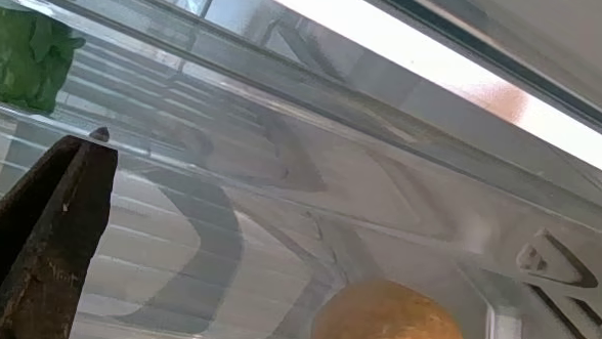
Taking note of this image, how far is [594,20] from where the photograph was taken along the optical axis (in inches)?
6.49

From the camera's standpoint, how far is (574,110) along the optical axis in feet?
0.565

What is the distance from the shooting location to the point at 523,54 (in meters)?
0.160

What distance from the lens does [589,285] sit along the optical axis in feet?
0.862

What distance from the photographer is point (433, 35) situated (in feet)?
0.479

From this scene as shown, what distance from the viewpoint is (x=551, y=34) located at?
162mm
